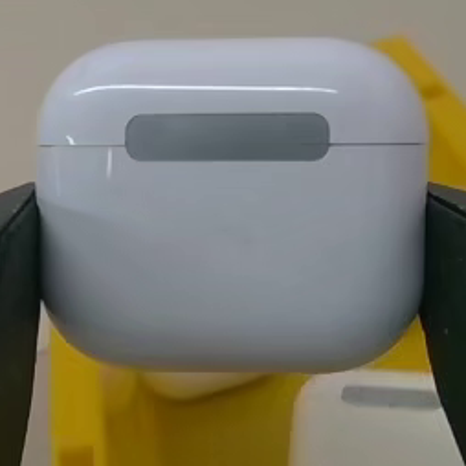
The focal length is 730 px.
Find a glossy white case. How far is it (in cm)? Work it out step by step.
Pixel: (204, 263)
Endpoints: (39, 205), (424, 205)
Size in pixels = 424 - 39 = 385 px
Real size: about 4.7 cm
Depth = focal length * real size / size in pixels = 730 * 4.7 / 385 = 8.9 cm
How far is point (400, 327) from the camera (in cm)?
8.8
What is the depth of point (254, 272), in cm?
8.7
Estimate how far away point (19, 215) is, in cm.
8.7
